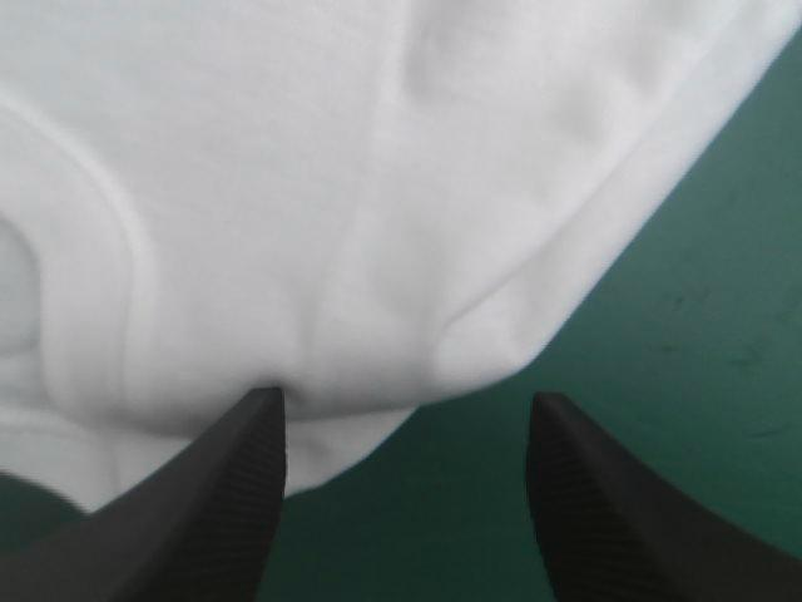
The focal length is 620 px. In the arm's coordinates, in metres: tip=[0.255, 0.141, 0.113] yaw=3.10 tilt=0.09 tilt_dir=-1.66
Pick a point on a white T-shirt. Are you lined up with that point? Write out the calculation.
White T-shirt: at (352, 203)
Spot straight below the gripper: (405, 384)
Gap right in the image ≈ -0.012 m
Gap up in the image ≈ 0.042 m
Image right, in the arm's axes = (cos(yaw), sin(yaw)) = (cos(3.10), sin(3.10)) = (-0.999, 0.042)
Image up, in the arm's axes = (-sin(yaw), cos(yaw)) = (-0.042, -0.999)
Move = gap right * image right + gap up * image up = -0.012 * (-0.999, 0.042) + 0.042 * (-0.042, -0.999) = (0.010, -0.042) m
Target = tip + move = (0.255, 0.141) + (0.010, -0.042) = (0.265, 0.099) m
Distance to move = sqrt(0.010^2 + (-0.042)^2) = 0.043 m
Lined up (within 0.02 m)? 0.043 >= 0.02, so no
